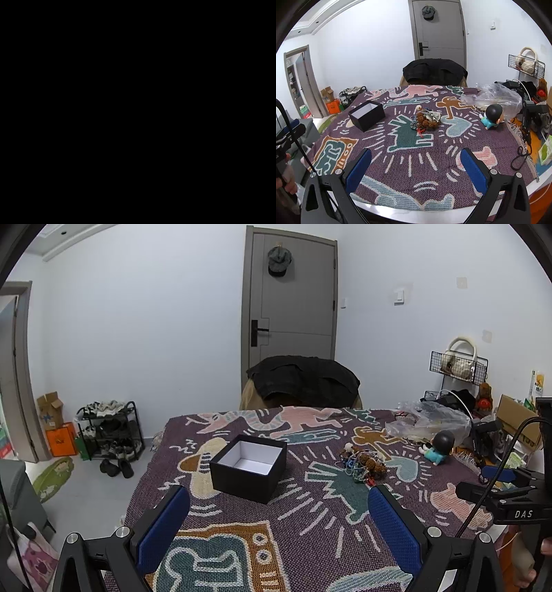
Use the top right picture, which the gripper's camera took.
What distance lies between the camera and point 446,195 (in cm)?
16.7

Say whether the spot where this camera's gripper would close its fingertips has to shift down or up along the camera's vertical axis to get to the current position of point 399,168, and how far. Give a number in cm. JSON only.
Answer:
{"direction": "down", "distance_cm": 8.2}

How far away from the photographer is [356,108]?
403mm

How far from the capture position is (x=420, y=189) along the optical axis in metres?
0.185

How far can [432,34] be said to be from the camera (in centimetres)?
129.5

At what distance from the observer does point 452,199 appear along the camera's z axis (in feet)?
0.509

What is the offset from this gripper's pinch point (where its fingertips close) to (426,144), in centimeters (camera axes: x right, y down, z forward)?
(2.9, 3.5, 15.5)

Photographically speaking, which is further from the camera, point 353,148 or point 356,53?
point 356,53

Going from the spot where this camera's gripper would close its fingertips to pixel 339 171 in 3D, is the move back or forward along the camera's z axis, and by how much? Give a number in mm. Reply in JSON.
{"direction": "back", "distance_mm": 68}

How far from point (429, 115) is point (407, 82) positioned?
1.679 ft

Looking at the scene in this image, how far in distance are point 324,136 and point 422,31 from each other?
182.2 cm

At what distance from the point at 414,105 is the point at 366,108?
0.713 ft

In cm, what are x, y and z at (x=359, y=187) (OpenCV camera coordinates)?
(-13.3, 16.2, 18.7)

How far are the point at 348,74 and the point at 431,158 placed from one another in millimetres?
2307

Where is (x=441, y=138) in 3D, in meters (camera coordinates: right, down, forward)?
(0.075, 0.056, 0.299)

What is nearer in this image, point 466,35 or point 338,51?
point 466,35

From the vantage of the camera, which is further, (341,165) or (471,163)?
(341,165)

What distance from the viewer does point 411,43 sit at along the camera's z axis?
142.5 cm

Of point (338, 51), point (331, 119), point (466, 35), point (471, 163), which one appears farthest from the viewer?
point (331, 119)

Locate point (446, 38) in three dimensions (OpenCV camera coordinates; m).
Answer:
(0.509, -1.308, 1.320)

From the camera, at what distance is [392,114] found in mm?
435

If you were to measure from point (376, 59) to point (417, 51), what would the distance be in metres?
0.736

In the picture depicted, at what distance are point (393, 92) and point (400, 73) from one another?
4.276 feet

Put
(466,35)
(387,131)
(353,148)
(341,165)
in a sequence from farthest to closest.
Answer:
(466,35) > (387,131) > (353,148) > (341,165)

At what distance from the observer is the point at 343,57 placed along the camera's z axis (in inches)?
59.37

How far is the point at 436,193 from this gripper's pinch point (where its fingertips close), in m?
0.130

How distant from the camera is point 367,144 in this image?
0.995ft
